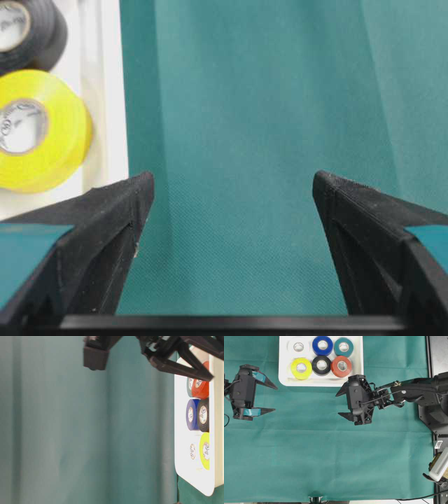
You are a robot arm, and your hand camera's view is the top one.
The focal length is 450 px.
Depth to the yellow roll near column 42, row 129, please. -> 11.4 in
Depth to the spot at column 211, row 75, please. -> 11.4 in
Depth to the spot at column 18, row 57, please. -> 11.1 in
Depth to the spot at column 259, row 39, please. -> 11.6 in
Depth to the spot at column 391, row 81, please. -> 10.8 in
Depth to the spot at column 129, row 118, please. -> 11.3 in
